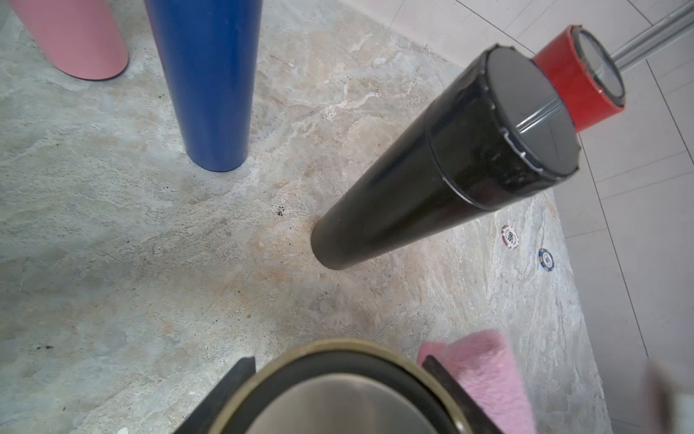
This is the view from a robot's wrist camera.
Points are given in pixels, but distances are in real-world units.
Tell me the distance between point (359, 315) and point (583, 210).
0.576 m
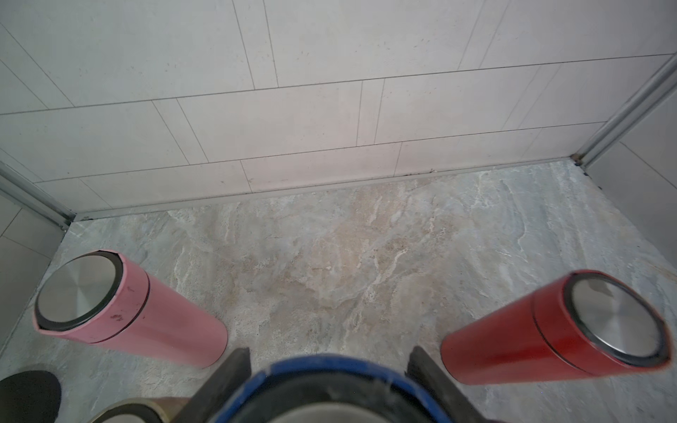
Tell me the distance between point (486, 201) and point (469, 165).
0.103 m
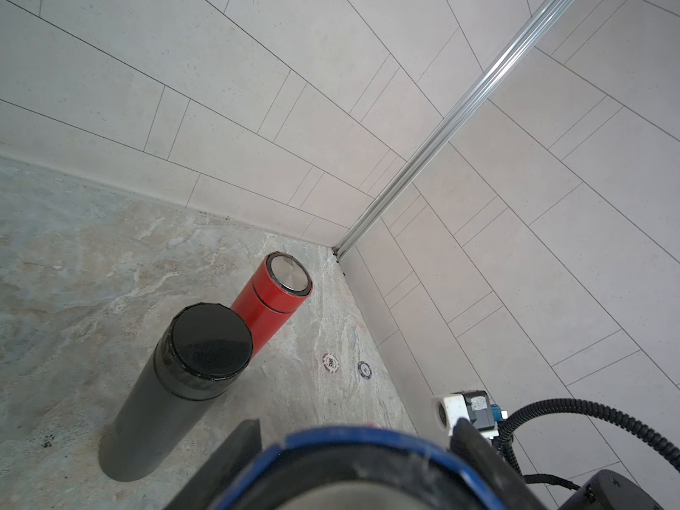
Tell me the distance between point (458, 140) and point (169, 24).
0.608 m
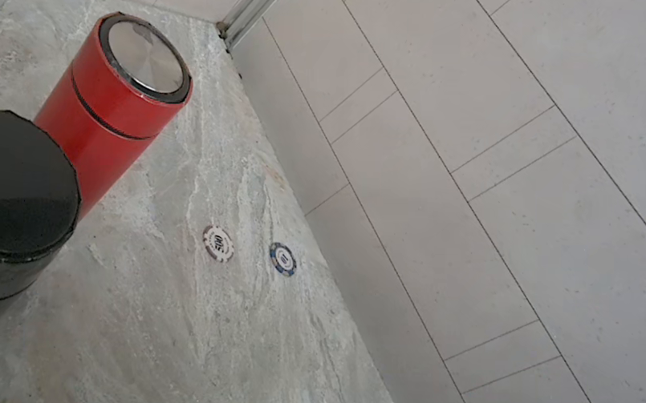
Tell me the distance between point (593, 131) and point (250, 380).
0.410 m
